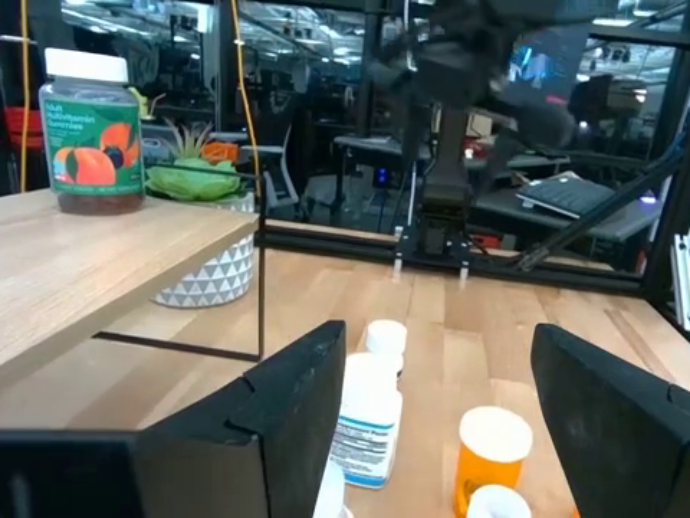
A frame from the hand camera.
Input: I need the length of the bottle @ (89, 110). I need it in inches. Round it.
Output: approx. 4 in
